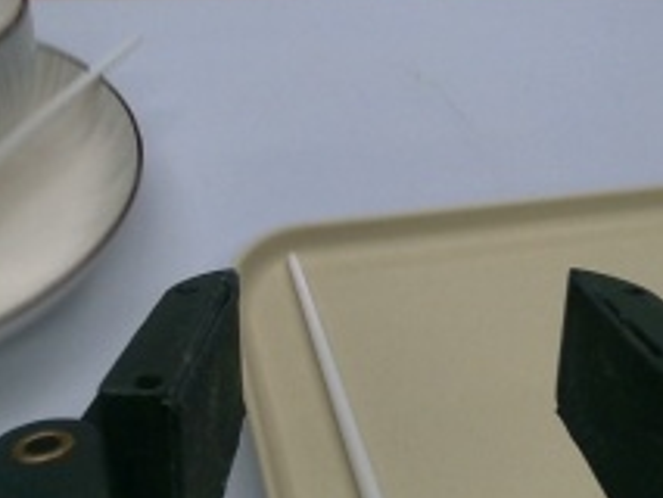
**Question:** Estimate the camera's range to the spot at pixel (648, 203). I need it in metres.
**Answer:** ~0.30 metres

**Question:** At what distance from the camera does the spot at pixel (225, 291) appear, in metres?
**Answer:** ~0.09 metres

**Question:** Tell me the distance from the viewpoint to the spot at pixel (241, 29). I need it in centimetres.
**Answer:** ~37 centimetres

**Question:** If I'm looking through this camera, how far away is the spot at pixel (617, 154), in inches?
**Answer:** ~13 inches

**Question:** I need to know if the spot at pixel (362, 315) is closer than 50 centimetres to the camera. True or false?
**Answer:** true

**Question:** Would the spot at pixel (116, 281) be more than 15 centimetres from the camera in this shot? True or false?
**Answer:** true

